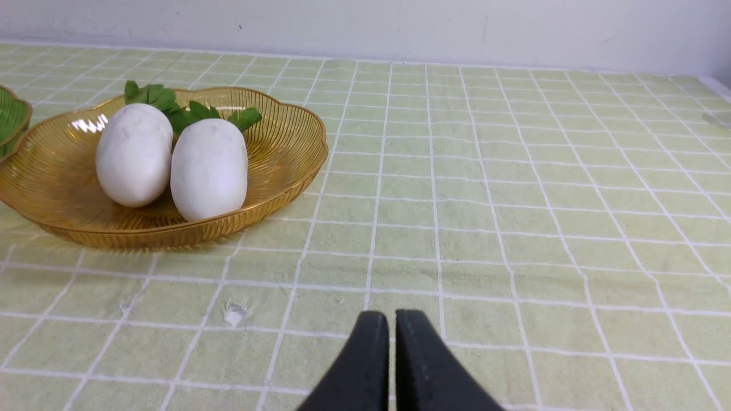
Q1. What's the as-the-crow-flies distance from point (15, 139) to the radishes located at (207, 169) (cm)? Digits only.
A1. 18.6

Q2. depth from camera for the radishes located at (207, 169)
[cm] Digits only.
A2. 37.5

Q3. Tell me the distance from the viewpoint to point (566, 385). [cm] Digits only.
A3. 28.5

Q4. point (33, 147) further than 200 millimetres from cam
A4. yes

